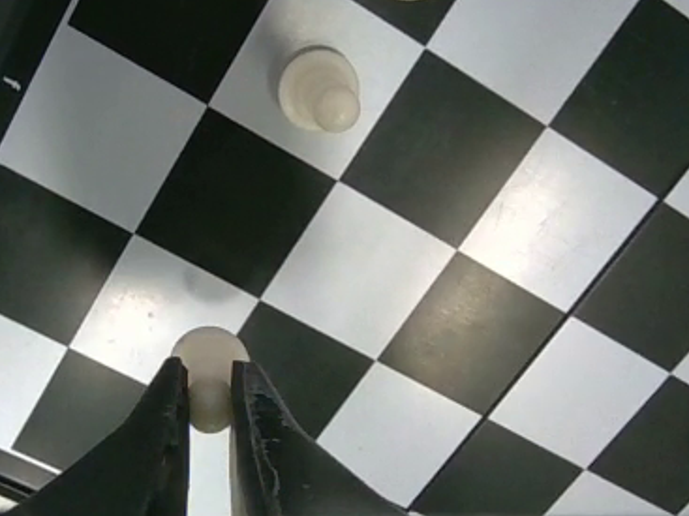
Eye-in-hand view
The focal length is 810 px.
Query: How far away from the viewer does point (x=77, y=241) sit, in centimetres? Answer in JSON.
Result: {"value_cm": 16.7}
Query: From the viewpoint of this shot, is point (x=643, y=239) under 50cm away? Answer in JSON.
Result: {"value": true}
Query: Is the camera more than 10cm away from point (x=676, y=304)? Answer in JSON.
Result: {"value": true}
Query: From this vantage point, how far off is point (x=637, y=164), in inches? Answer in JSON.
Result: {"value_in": 7.3}
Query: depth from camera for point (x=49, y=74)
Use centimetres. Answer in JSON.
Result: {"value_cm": 15.4}
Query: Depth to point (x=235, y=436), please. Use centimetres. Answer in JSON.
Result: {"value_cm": 10.2}
